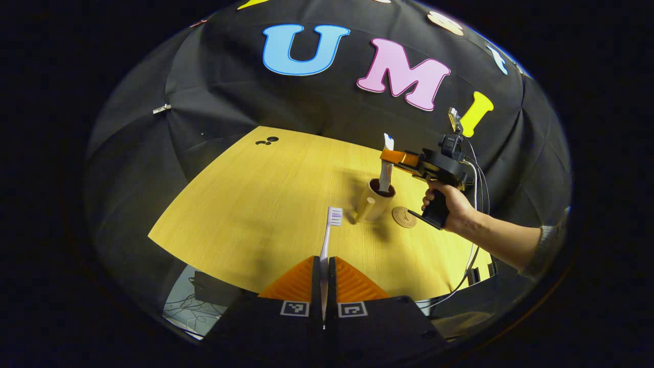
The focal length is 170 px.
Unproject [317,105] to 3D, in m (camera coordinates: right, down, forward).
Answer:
(-0.039, -0.404, 0.625)

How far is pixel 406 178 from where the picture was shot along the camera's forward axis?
65.4 centimetres

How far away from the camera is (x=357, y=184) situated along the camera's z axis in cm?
55.3

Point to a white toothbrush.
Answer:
[327,236]

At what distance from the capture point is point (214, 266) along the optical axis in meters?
0.243

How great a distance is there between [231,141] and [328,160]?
0.529 metres

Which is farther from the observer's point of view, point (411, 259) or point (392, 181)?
point (392, 181)

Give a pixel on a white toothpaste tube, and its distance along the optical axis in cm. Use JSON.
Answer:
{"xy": [386, 166], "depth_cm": 37.5}

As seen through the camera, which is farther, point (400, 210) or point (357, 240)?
point (400, 210)

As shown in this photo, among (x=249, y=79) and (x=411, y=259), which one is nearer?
(x=411, y=259)

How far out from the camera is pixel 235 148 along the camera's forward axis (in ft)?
1.900

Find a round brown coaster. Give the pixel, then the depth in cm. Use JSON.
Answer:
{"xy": [404, 216], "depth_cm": 46.4}

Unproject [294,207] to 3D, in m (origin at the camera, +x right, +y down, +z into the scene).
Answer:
(-0.085, 0.057, 0.422)

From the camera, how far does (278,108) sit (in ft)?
2.099

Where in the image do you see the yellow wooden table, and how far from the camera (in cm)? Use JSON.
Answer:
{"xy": [245, 204], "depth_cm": 39.0}

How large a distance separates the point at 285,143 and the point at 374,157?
0.413 meters

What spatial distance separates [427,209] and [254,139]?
2.343 feet

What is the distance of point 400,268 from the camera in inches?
12.74

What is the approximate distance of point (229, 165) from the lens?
493mm

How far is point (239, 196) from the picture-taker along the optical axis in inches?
15.98

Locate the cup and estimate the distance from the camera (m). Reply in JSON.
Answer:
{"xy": [374, 202], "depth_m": 0.359}

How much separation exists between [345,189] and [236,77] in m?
0.699
